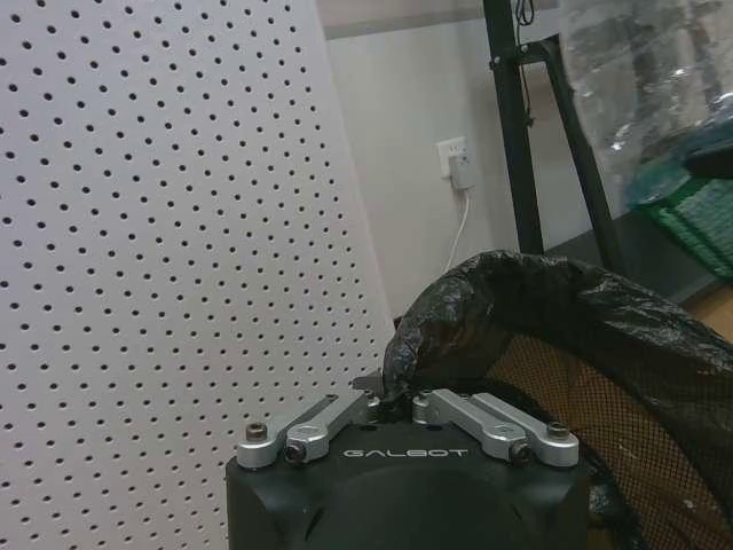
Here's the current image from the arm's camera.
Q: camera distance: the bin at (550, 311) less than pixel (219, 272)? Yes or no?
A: yes
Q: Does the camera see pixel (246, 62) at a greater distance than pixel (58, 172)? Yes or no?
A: yes
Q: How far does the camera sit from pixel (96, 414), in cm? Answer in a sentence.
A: Looking through the camera, pixel (96, 414) is about 33.9 centimetres away.
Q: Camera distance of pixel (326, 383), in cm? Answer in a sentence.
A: Looking through the camera, pixel (326, 383) is about 43.0 centimetres away.
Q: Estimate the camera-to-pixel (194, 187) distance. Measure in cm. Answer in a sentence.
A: Along the camera's viewing axis, pixel (194, 187) is 35.1 centimetres out.
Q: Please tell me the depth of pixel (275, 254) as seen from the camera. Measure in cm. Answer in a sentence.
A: Along the camera's viewing axis, pixel (275, 254) is 39.3 centimetres out.
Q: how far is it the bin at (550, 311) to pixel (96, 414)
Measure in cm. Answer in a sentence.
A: Pixel (96, 414) lies at a distance from the bin at (550, 311) of about 33.5 centimetres.
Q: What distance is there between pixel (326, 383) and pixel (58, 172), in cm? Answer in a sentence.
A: The 3D distance between pixel (326, 383) and pixel (58, 172) comes to 27.3 centimetres.
